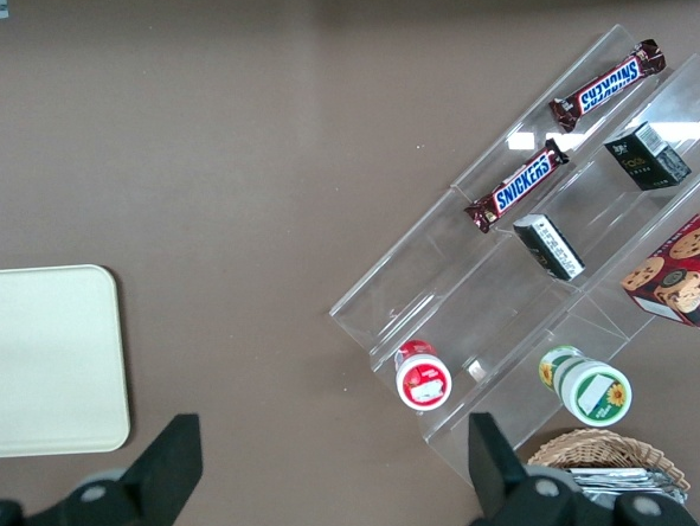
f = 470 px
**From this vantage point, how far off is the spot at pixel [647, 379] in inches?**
approximately 24.1 in

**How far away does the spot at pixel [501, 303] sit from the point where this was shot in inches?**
approximately 24.0 in

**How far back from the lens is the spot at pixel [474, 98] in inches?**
approximately 23.5 in

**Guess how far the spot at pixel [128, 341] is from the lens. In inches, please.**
approximately 25.0 in

